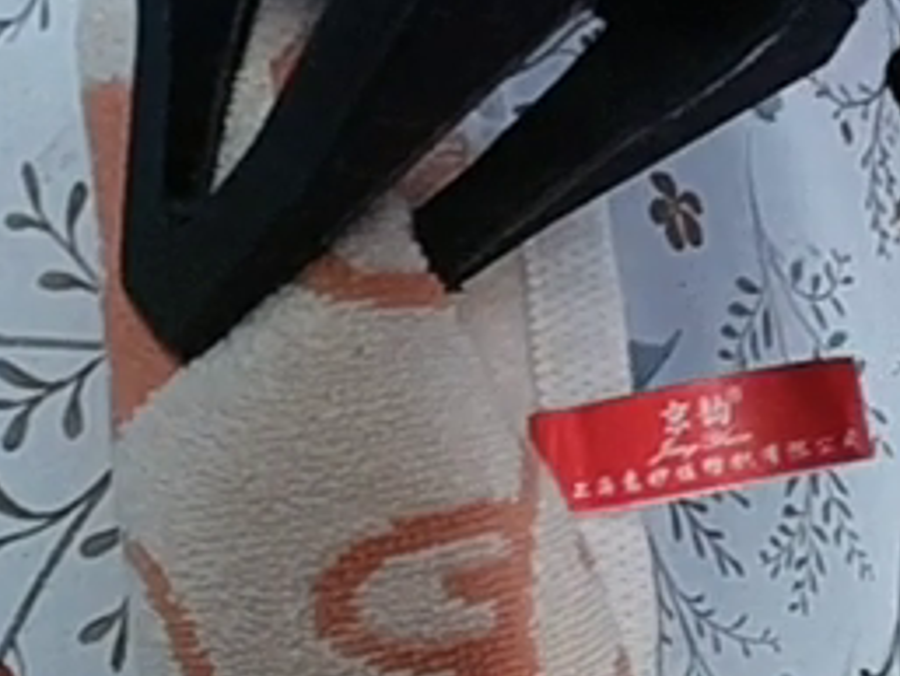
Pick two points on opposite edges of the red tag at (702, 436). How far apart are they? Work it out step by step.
True span ≈ 1.5 cm
Endpoints: (691, 382), (713, 489)
Span in pixels = √((713 - 691)² + (489 - 382)²) = 109 px
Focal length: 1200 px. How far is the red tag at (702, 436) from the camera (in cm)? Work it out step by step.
Depth = focal length × true span / span in pixels = 1200 × 1.5 / 109 = 16.5 cm
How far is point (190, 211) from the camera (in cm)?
13.5
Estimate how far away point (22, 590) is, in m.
0.148
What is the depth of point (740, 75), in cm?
13.5
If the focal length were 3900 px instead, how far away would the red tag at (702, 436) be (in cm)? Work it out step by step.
Depth = focal length × true span / span in pixels = 3900 × 1.5 / 109 = 53.7 cm
